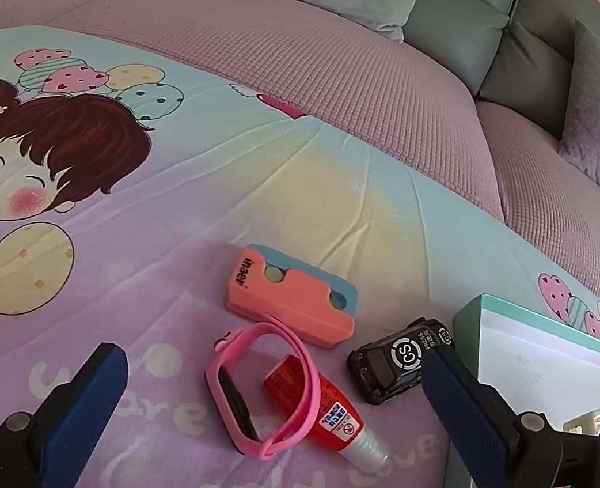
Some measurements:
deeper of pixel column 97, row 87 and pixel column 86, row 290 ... pixel column 97, row 87
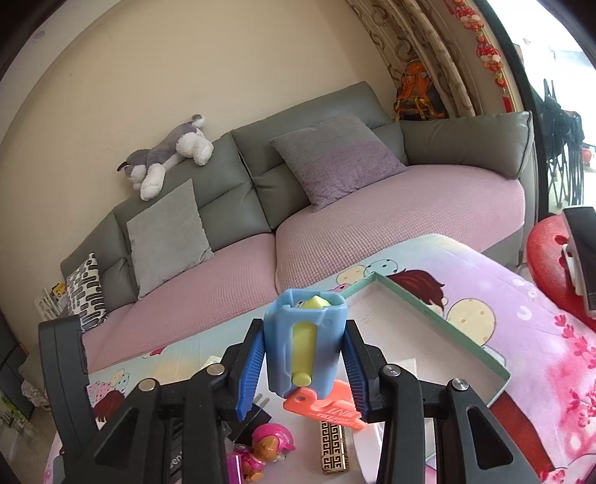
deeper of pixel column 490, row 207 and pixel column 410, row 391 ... pixel column 490, row 207
